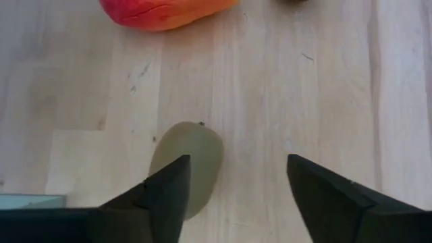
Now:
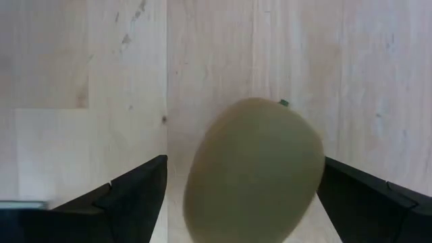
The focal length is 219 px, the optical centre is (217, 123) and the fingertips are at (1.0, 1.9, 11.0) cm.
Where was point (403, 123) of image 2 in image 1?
[302, 145]
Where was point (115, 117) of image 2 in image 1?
[121, 136]
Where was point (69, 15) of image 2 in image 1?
[98, 72]
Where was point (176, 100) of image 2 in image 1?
[163, 126]
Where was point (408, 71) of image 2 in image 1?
[303, 115]
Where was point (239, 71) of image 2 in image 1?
[204, 109]
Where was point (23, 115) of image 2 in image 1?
[59, 134]
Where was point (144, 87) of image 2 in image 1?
[142, 118]
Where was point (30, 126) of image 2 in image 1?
[63, 142]
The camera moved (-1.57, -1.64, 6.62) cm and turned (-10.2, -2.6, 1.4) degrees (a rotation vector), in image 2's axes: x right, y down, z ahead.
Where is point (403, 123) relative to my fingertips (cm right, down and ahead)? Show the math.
Same point in image 1: (302, 145)
Lens distortion: small
Without the rotation = (302, 145) rotated by (10.2, 2.6, -1.4) degrees = (314, 104)
Disparity in x = 314 - 403 = -89 px
Pixels from centre = 314 - 217 = 97 px
Depth = (focal length * move right - pixels from centre * move ahead) / disparity = (219 * (-1.57) - 97 * 6.62) / (-89) = (-343.83 - 642.14) / (-89) = -985.97 / (-89) = 11.1 cm
Right of the camera: about 9.6 cm
Down from the camera: about 0.0 cm
Offset = (right, down, depth) - fingertips = (9.6, 0.0, 11.1) - (1.0, 1.9, 11.0) = (8.6, -1.9, 0.1) cm
Would the fingertips close on that exact spot? no
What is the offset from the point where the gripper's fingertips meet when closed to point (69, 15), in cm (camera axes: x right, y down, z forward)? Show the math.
Same point in image 1: (98, 72)
Lens distortion: small
Without the rotation = (98, 72) rotated by (10.2, 2.6, -1.4) degrees = (102, 33)
Disparity in x = 102 - 69 = 33 px
Pixels from centre = 102 - 217 = -115 px
Depth = (focal length * move right - pixels from centre * move ahead) / disparity = (219 * (-1.57) - (-115) * 6.62) / 33 = (-343.83 - (-761.3)) / 33 = 417.47 / 33 = 12.7 cm
Right of the camera: about -8.8 cm
Down from the camera: about -6.3 cm
Offset = (right, down, depth) - fingertips = (-8.8, -6.3, 12.7) - (1.0, 1.9, 11.0) = (-9.8, -8.2, 1.7) cm
Would the fingertips close on that exact spot? no
